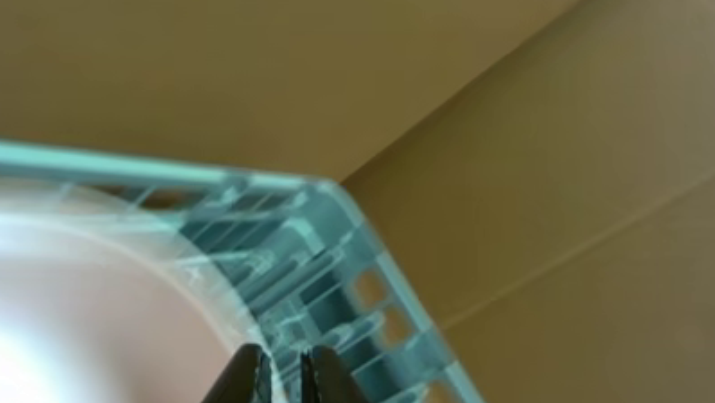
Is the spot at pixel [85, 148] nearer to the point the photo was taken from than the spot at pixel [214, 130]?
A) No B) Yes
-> B
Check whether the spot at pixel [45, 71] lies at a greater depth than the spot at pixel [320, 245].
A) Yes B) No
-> B
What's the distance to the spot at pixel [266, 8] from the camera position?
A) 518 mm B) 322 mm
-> B
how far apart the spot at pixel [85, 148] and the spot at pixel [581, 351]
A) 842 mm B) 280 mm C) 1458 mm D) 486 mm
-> D
